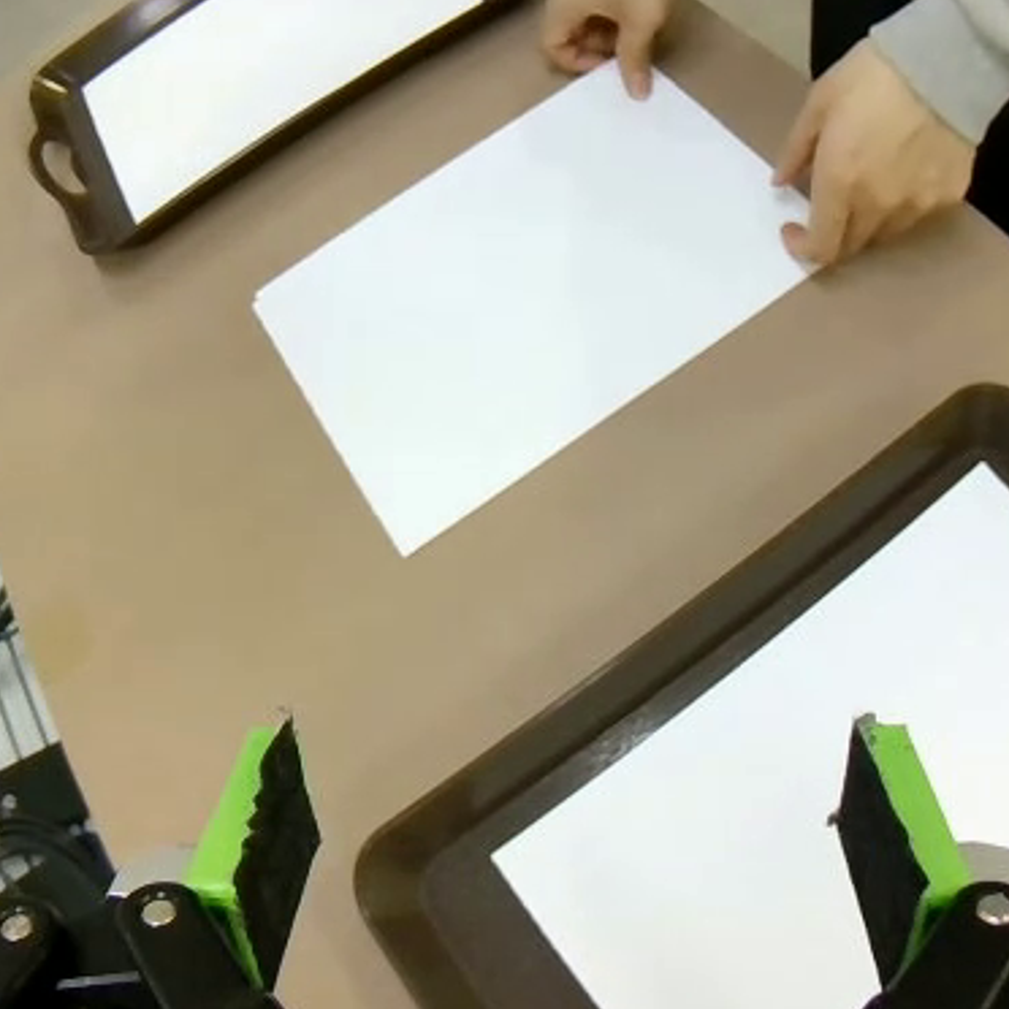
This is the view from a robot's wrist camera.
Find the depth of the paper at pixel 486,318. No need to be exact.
55 centimeters
